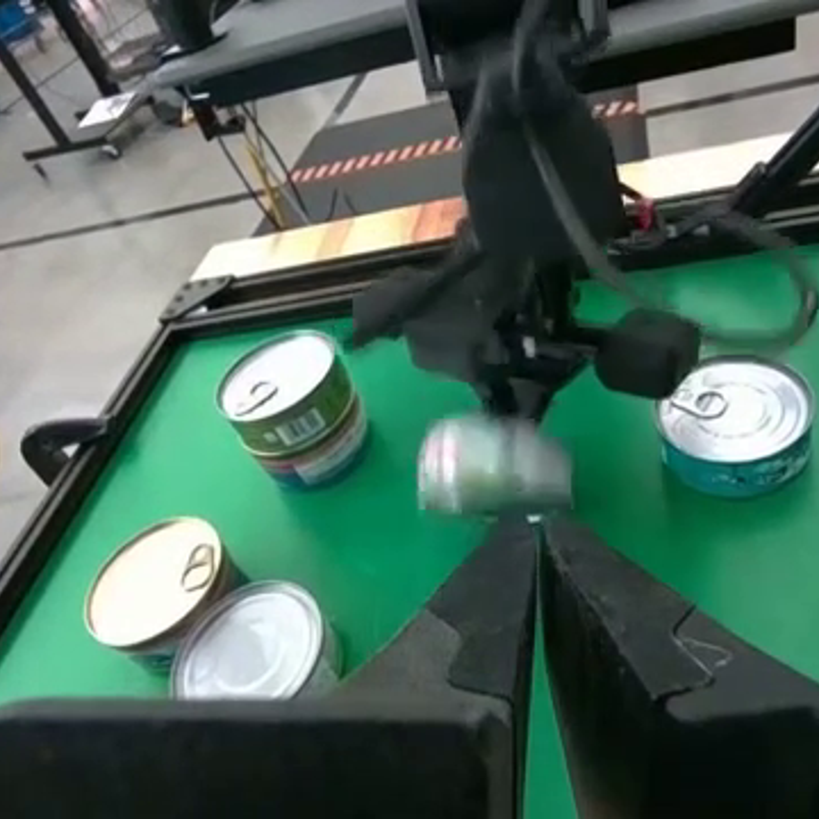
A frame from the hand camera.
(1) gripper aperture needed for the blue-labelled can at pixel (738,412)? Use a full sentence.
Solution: The blue-labelled can at pixel (738,412) has a width of 8 centimeters.
